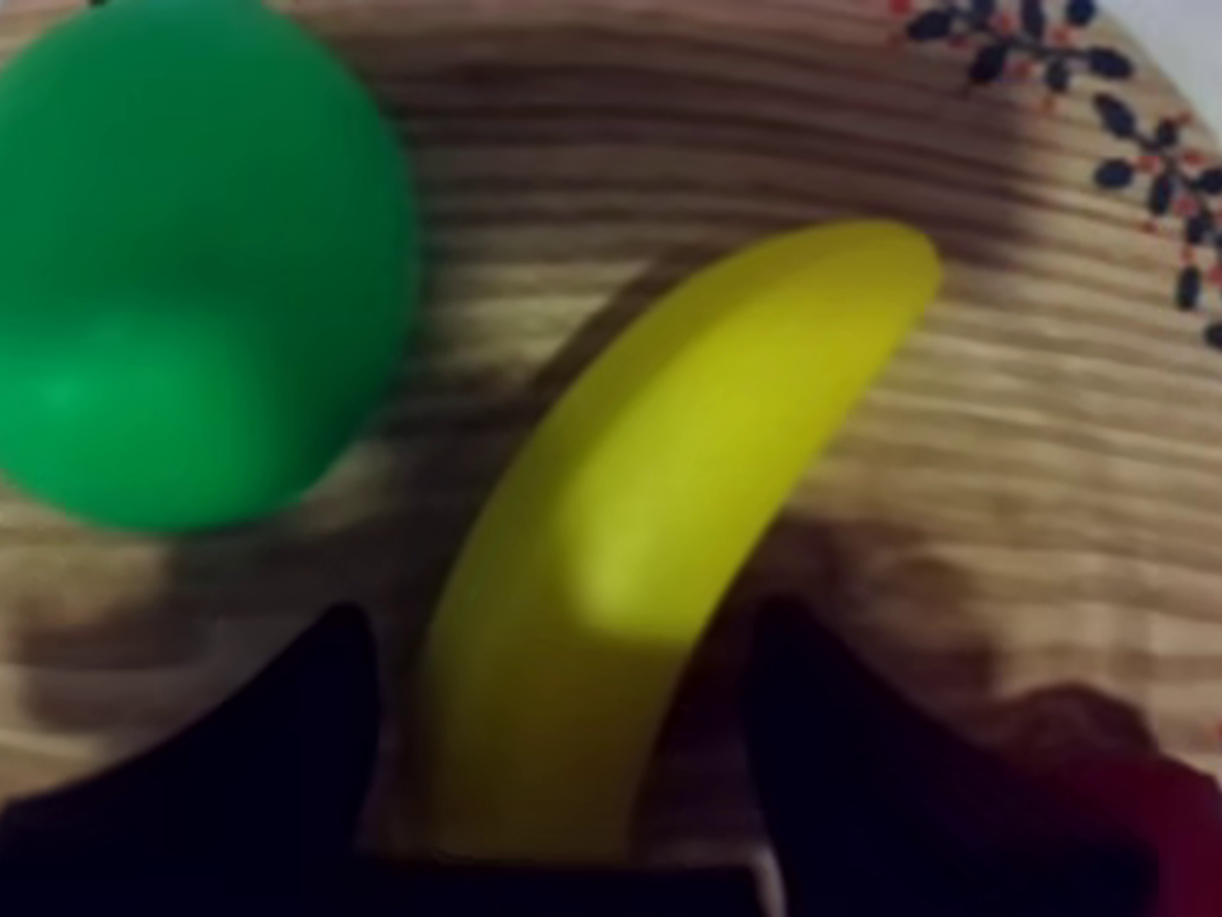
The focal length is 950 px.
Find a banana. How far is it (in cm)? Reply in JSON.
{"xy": [681, 467], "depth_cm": 10.5}
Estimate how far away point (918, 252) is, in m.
0.118
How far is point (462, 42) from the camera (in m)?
0.128
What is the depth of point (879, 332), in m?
0.112
